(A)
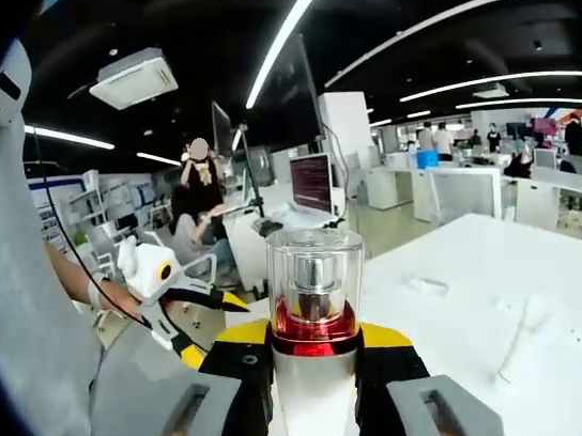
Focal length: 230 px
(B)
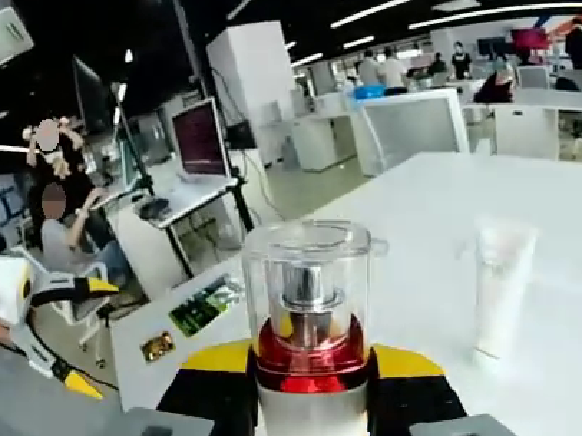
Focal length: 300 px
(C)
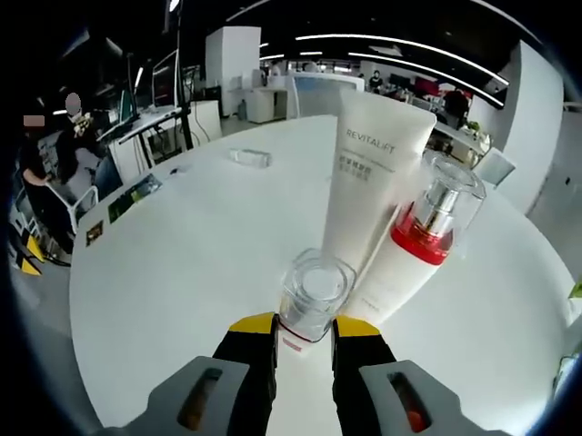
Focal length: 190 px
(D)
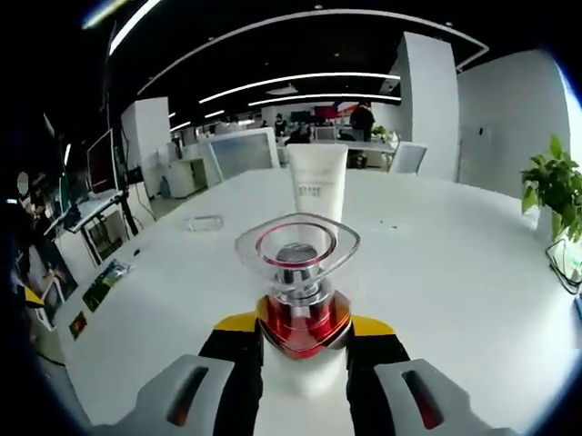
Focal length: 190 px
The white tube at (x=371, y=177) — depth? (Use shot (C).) 10.2 centimeters
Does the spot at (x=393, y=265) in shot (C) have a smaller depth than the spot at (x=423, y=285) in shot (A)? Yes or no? Yes
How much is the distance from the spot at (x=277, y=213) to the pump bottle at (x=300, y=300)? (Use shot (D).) 42.1 centimeters
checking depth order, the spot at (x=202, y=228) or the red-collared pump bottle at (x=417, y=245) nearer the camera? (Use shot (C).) The red-collared pump bottle at (x=417, y=245)
